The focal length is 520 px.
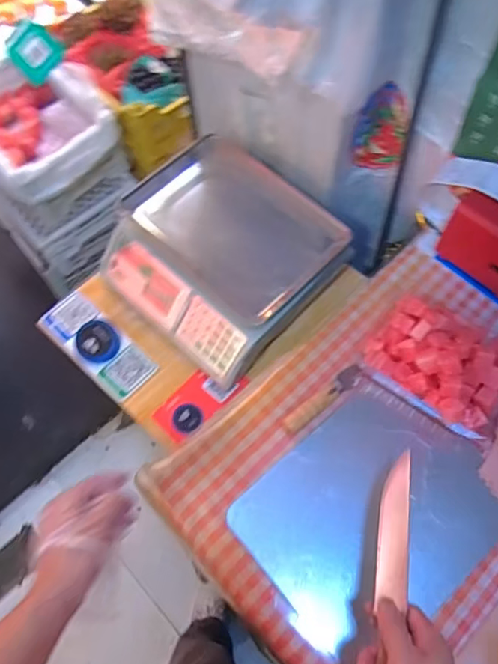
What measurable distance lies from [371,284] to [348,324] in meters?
0.083

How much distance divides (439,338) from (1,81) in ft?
4.761

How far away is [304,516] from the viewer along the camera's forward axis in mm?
614

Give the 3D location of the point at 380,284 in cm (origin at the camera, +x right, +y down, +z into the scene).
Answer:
(19.2, -7.0, 76.2)

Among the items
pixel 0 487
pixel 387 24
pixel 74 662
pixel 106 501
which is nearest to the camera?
pixel 106 501

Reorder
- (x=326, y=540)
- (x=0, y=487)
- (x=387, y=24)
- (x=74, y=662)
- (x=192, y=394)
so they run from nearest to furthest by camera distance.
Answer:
(x=326, y=540) < (x=387, y=24) < (x=192, y=394) < (x=74, y=662) < (x=0, y=487)

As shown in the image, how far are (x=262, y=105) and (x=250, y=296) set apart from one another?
31.8cm

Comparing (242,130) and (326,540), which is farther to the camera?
(242,130)

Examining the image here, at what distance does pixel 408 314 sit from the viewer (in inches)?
26.64

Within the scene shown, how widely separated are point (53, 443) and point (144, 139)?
3.016 ft

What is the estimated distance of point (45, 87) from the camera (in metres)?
1.311

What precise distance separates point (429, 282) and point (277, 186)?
12.06 inches

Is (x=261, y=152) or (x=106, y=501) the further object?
(x=261, y=152)

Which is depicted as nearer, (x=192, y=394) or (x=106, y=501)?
(x=106, y=501)

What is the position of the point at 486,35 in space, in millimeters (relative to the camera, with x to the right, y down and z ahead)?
(291, -363, 645)

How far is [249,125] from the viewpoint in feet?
3.003

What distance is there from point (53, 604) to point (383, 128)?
79.2cm

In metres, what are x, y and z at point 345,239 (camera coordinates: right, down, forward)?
(0.156, -0.148, 0.846)

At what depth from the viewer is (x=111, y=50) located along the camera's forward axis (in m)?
1.346

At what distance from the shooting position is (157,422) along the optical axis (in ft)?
2.821

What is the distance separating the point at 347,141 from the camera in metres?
0.819

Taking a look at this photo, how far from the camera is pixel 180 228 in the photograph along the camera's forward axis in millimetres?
865

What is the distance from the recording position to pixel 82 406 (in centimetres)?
161.7
